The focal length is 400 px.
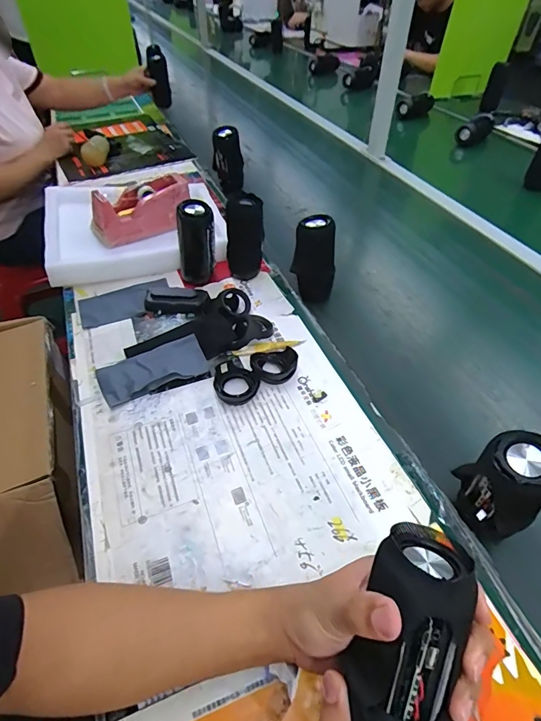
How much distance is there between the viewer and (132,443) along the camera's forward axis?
0.532 meters

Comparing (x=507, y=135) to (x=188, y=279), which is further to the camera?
(x=507, y=135)

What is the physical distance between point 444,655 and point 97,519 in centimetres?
37.7

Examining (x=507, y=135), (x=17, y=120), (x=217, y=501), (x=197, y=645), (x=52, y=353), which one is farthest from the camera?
(x=507, y=135)

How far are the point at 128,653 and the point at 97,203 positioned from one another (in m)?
0.739

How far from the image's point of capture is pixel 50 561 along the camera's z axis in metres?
0.543

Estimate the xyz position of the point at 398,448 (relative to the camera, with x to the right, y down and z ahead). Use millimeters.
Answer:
(167, 115, 524)

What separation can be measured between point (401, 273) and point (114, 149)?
1025 millimetres

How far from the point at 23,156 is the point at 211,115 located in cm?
122.8

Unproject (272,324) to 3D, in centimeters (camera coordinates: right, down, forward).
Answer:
(0.4, -6.2, 68.3)

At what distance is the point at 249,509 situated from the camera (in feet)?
1.546

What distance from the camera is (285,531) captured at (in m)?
0.454

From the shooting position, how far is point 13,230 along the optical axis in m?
1.307

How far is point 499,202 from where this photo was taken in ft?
4.087

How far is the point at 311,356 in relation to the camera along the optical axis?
64.0 cm

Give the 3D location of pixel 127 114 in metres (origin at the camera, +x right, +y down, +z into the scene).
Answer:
(-0.576, -0.995, 1.623)

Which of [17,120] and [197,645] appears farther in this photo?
[17,120]

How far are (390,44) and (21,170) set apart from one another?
1130 millimetres

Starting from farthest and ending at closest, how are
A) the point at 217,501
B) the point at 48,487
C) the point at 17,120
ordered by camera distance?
the point at 17,120
the point at 48,487
the point at 217,501

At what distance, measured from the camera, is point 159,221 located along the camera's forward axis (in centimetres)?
84.4

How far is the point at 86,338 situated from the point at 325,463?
446mm

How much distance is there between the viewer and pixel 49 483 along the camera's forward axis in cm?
55.7

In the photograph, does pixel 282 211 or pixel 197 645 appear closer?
pixel 197 645
